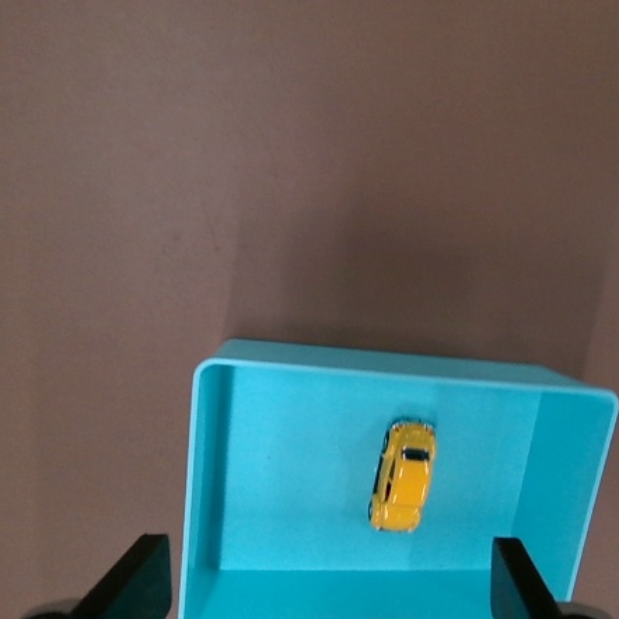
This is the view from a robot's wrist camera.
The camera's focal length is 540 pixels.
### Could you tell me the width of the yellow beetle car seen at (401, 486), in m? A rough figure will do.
0.05 m

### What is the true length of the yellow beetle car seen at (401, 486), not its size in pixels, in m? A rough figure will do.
0.10 m

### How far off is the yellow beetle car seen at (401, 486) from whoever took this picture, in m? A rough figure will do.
0.47 m

